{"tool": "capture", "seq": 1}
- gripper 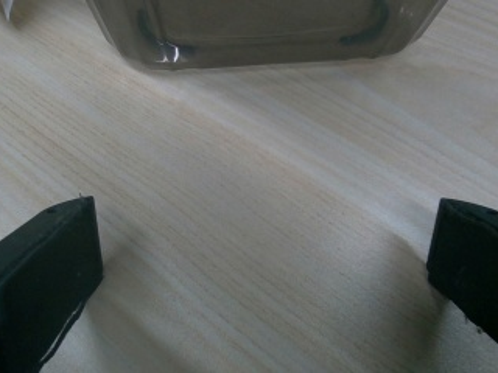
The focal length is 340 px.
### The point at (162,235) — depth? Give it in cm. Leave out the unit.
10.0

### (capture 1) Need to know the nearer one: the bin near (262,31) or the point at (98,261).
point at (98,261)

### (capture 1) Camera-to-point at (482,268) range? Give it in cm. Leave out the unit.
7.1

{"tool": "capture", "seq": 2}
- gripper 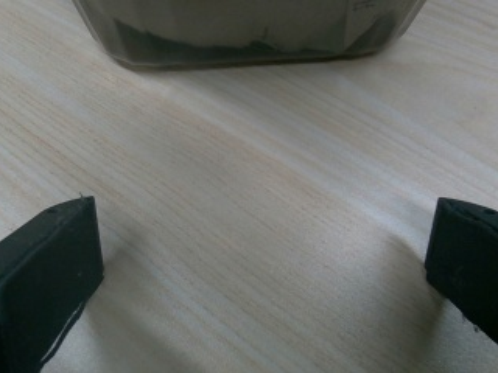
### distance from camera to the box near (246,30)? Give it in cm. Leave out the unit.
11.4

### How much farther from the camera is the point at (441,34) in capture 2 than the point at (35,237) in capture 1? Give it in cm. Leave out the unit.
8.5

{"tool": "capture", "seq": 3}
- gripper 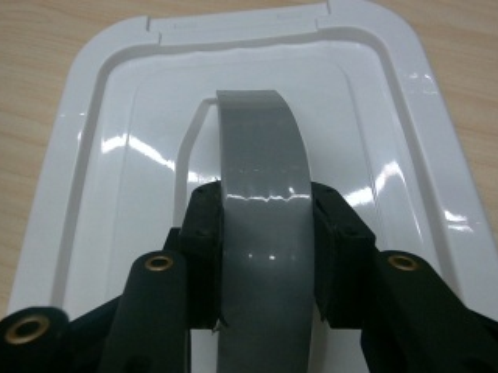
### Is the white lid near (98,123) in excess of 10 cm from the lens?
yes

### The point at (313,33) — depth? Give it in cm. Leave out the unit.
17.0

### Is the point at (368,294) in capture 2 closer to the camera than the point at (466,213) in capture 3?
yes

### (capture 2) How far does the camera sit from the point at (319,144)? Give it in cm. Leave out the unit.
11.7

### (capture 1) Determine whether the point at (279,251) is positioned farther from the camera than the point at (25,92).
no

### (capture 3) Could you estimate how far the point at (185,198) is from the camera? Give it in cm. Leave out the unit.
14.4

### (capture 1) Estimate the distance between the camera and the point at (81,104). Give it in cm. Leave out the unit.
12.0

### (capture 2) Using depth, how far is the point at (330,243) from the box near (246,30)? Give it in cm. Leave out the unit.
7.5

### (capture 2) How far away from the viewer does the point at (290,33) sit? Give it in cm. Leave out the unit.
11.8

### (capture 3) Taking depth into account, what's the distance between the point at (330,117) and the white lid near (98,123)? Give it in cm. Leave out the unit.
11.1

